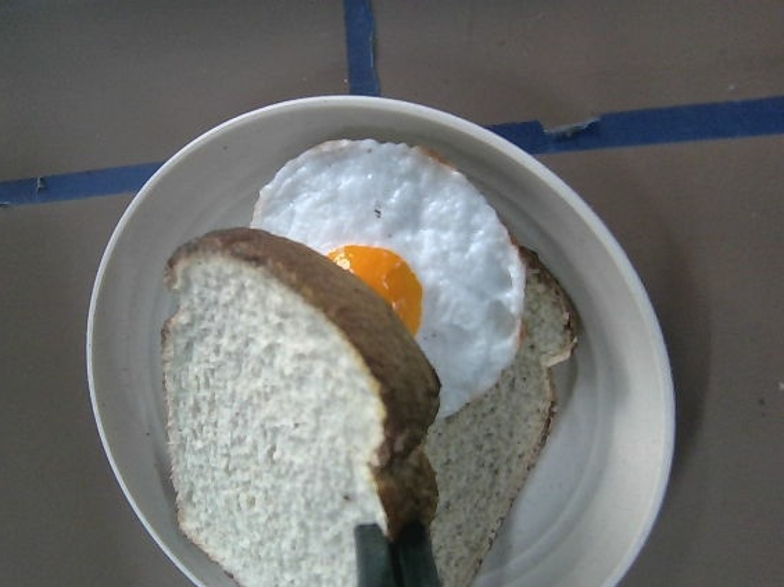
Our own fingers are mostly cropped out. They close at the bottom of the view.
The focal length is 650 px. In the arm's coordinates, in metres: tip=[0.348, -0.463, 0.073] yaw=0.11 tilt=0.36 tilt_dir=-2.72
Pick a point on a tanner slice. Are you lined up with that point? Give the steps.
Tanner slice: pixel (505, 444)
Where the gripper would land: (438, 469)
Offset right in the image ≈ 0.022 m
Offset up in the image ≈ 0.013 m
Image right, in the arm's axes = (cos(yaw), sin(yaw)) = (cos(0.11), sin(0.11)) = (0.994, 0.110)
Image up, in the arm's axes = (-sin(yaw), cos(yaw)) = (-0.110, 0.994)
Move = offset right × image right + offset up × image up = 0.022 × (0.994, 0.110) + 0.013 × (-0.110, 0.994) = (0.020, 0.015) m
Target = tip + move = (0.348, -0.463) + (0.020, 0.015) = (0.368, -0.448) m
Length of the move = √(0.020² + 0.015²) = 0.025 m
Lined up (within 0.02 m)? 0.025 ≥ 0.02, so no
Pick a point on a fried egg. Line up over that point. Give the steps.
Fried egg: pixel (408, 271)
Where the gripper would land: (438, 469)
Offset right in the image ≈ -0.007 m
Offset up in the image ≈ 0.068 m
Image right, in the arm's axes = (cos(yaw), sin(yaw)) = (cos(0.11), sin(0.11)) = (0.994, 0.110)
Image up, in the arm's axes = (-sin(yaw), cos(yaw)) = (-0.110, 0.994)
Move = offset right × image right + offset up × image up = -0.007 × (0.994, 0.110) + 0.068 × (-0.110, 0.994) = (-0.014, 0.067) m
Target = tip + move = (0.348, -0.463) + (-0.014, 0.067) = (0.334, -0.396) m
Length of the move = √((-0.014)² + 0.067²) = 0.068 m
Lined up to begin with (within 0.02 m)? 0.068 ≥ 0.02, so no
